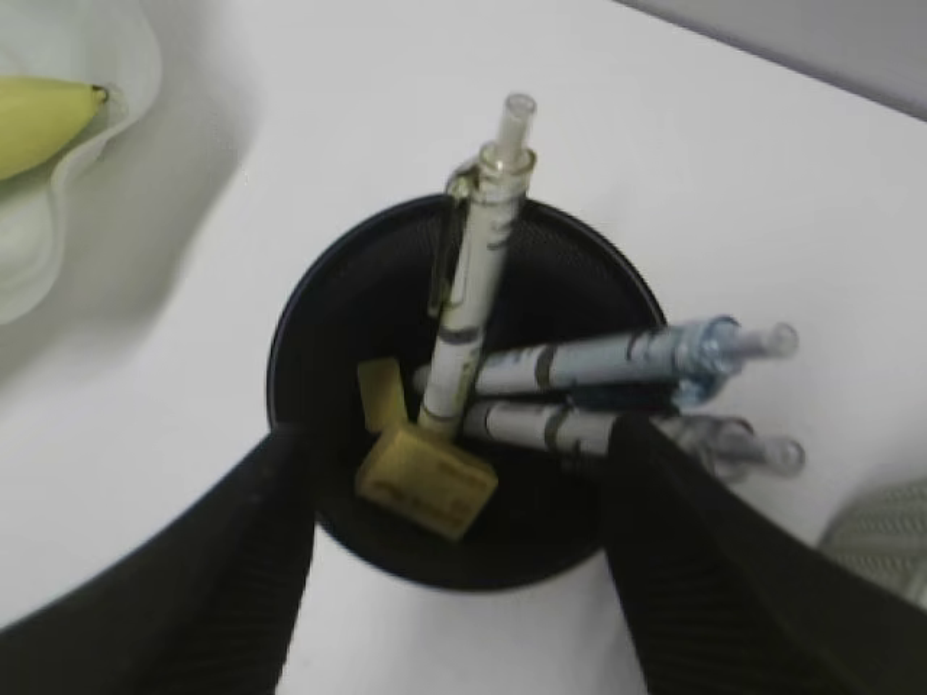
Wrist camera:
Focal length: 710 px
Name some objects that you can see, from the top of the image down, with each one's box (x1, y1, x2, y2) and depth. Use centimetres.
1. white bowl: [0, 0, 162, 324], 24.8 cm
2. yellow banana: [0, 77, 109, 181], 24.2 cm
3. white pen: [419, 94, 536, 437], 13.4 cm
4. black mesh pen holder: [268, 195, 665, 591], 17.8 cm
5. white pen: [475, 316, 798, 407], 12.3 cm
6. yellow block: [358, 358, 407, 433], 21.4 cm
7. white pen: [464, 401, 805, 481], 11.5 cm
8. yellow block: [356, 423, 498, 540], 18.5 cm
9. gray ribbed container: [820, 479, 927, 608], 18.9 cm

